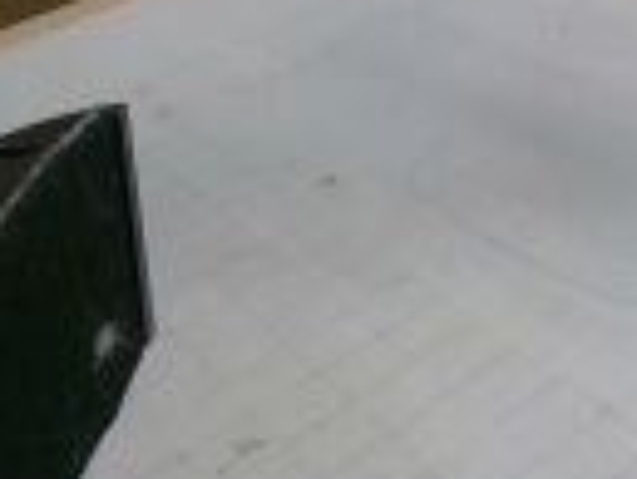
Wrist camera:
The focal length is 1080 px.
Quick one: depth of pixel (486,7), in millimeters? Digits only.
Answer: 558
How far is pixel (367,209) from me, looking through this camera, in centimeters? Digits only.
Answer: 41.4
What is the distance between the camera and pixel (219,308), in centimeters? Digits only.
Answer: 38.2
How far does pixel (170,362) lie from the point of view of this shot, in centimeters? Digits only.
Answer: 36.4
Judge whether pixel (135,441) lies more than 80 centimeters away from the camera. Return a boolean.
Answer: False
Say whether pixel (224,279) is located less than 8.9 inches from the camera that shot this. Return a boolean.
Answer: False
